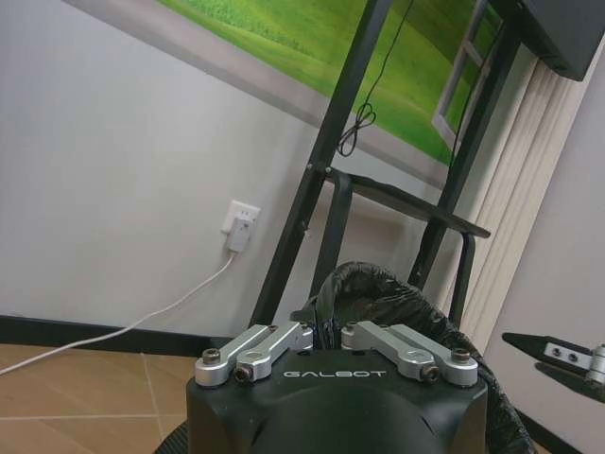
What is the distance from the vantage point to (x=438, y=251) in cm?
121.1

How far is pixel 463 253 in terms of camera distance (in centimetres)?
109.4

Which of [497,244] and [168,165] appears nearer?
[168,165]

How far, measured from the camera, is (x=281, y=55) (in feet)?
3.00

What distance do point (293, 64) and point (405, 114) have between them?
406 millimetres

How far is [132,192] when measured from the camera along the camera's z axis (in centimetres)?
83.0

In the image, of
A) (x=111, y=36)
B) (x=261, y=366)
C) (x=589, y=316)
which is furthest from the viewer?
(x=589, y=316)

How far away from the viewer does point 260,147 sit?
3.114ft

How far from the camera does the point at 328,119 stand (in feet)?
2.90

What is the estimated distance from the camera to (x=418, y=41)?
1.10m

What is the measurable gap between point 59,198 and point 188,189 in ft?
0.86

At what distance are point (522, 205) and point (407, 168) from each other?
0.47 metres

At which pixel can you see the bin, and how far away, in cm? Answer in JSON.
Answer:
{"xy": [398, 293], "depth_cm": 30.5}

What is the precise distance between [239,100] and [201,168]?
187 millimetres

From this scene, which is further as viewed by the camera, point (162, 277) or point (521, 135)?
point (521, 135)

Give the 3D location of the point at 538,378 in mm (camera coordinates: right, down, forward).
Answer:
(825, 512, 1301)

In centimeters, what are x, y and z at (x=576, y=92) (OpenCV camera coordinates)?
(97.2, -50.3, 132.0)

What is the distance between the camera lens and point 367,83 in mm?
1054
